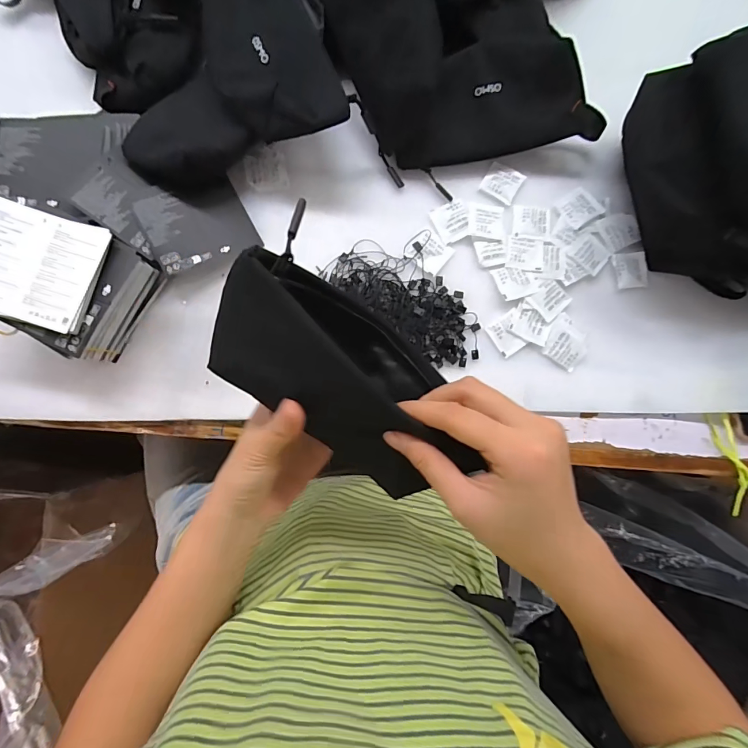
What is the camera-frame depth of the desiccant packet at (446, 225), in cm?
42.2
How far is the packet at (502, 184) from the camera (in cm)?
43.2
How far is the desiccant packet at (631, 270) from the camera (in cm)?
43.3
